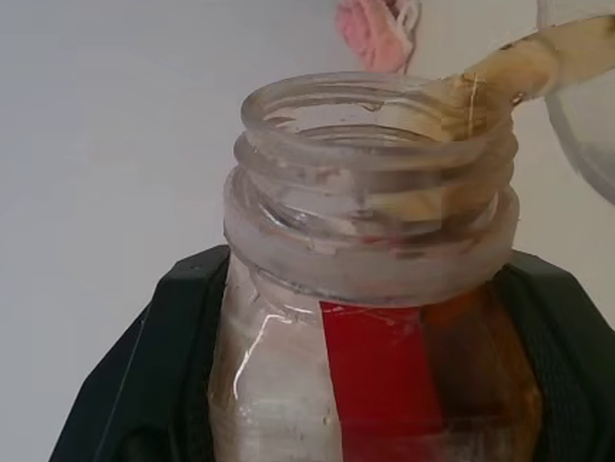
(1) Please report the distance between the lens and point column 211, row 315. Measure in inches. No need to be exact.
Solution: 3
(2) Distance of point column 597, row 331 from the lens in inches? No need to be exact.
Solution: 3
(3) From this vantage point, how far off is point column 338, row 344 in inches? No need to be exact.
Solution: 3
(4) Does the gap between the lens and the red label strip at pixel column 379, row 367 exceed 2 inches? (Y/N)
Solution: Y.
